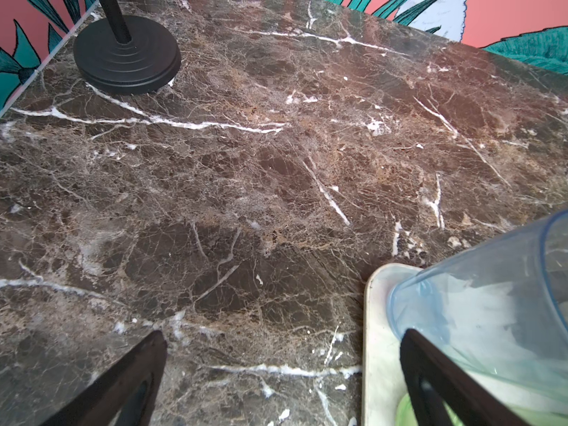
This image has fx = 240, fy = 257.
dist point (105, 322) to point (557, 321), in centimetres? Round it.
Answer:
Estimated: 27 cm.
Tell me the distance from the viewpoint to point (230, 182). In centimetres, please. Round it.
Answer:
I'd estimate 25 cm.
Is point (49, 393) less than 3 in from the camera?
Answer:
nope
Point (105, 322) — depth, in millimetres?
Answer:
Approximately 190 mm.
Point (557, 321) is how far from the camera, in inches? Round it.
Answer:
Depth: 4 in.
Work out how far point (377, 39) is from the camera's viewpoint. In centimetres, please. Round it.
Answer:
Point (377, 39) sits about 39 cm away.
